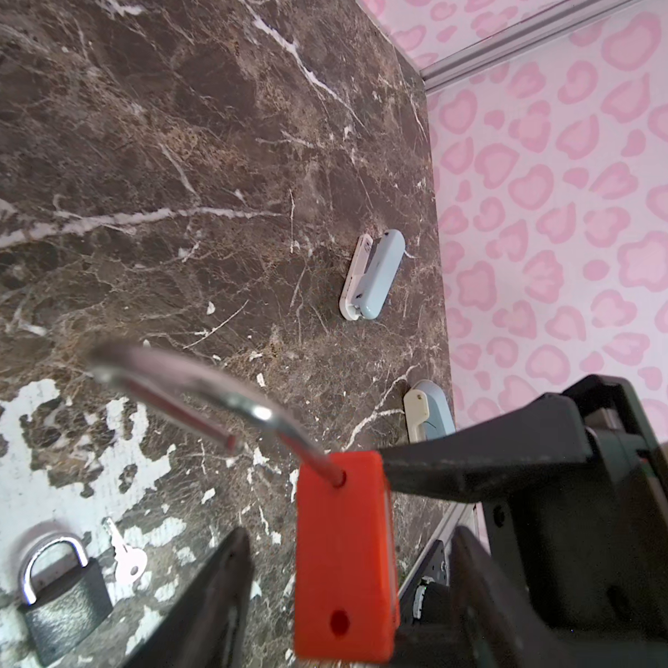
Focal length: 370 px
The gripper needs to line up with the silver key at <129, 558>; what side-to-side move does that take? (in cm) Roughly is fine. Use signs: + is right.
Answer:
-12
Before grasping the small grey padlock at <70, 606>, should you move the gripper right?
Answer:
no
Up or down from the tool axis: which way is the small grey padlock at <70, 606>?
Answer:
down
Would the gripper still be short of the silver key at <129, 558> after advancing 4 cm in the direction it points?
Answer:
yes
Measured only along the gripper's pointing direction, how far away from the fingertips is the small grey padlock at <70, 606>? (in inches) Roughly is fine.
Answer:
2
